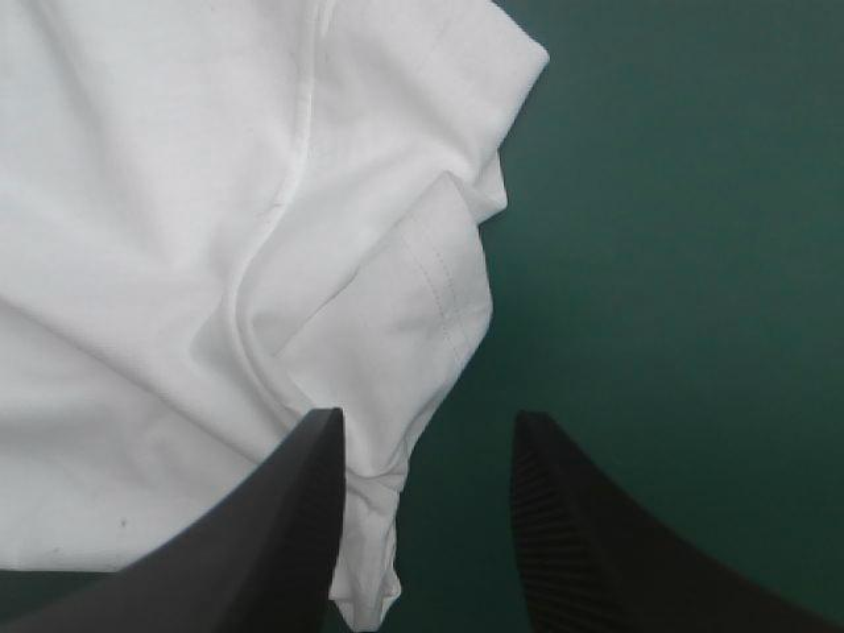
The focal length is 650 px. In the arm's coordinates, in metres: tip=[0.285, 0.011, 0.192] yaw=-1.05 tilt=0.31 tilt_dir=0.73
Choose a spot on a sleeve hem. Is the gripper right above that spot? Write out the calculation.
Sleeve hem: at (423, 285)
Going straight down, the gripper lands at: (442, 367)
Gap right in the image: about -0.006 m
Gap up in the image: about 0.028 m
Image right, in the arm's axes = (cos(yaw), sin(yaw)) = (cos(-1.05), sin(-1.05)) = (0.498, -0.867)
Image up, in the arm's axes = (-sin(yaw), cos(yaw)) = (0.867, 0.498)
Move = gap right * image right + gap up * image up = -0.006 * (0.498, -0.867) + 0.028 * (0.867, 0.498) = (0.021, 0.019) m
Target = tip + move = (0.285, 0.011) + (0.021, 0.019) = (0.306, 0.030) m
Length of the move = sqrt(0.021^2 + 0.019^2) = 0.028 m
Lined up (within 0.02 m)? 0.028 >= 0.02, so no
